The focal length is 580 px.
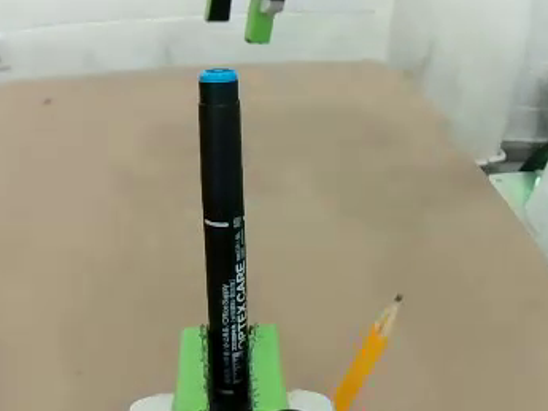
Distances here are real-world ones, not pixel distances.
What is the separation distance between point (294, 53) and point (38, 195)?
1276 mm

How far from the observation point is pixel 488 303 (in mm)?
423

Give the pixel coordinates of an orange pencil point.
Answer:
(372, 353)

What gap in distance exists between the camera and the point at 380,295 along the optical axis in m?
0.424

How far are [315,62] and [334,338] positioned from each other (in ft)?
1.489

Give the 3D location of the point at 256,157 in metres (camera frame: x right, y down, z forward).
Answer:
(-0.017, -0.046, 0.557)

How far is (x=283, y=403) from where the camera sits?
11.5 centimetres

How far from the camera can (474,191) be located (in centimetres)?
54.0

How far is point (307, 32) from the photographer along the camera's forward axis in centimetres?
161.6

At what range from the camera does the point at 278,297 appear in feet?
1.362

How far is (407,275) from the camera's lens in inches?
17.40

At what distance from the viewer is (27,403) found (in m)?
0.323

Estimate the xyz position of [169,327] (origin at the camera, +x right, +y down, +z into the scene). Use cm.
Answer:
(-7.1, 8.4, 38.4)

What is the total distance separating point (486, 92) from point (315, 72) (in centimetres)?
134.2

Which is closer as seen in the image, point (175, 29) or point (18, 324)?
point (18, 324)

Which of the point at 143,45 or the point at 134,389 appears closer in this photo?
the point at 134,389

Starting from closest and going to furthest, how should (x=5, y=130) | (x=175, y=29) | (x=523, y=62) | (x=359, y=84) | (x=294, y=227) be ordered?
1. (x=294, y=227)
2. (x=5, y=130)
3. (x=359, y=84)
4. (x=175, y=29)
5. (x=523, y=62)

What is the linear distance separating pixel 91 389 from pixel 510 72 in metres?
1.857
